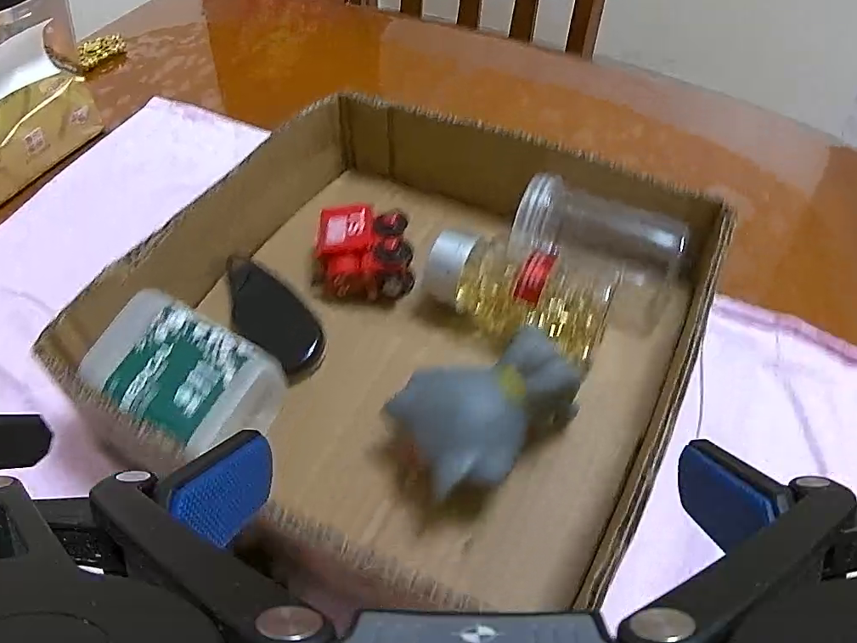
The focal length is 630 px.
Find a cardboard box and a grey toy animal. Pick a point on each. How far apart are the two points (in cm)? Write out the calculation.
Cardboard box: at (529, 549), depth ≈ 24.8 cm
Grey toy animal: at (467, 418), depth ≈ 24.1 cm
Gap in the image plane ≈ 6.4 cm
Depth gap = 24.8 - 24.1 = 0.7 cm
Straight-line distance = √(gap in the image plane² + depth gap²) = √(6.4² + 0.7²) = 6.4 cm
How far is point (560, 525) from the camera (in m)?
0.255
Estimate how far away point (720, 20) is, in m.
1.801
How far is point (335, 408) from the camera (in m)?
0.291
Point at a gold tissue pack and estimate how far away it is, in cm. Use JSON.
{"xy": [19, 108], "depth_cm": 40.0}
